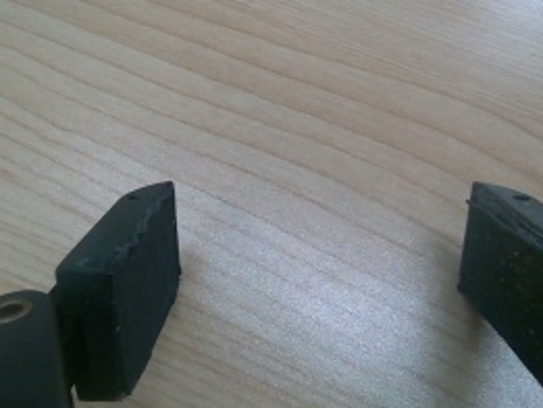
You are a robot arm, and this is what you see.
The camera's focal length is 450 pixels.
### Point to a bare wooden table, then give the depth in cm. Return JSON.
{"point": [279, 63], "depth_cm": 13.9}

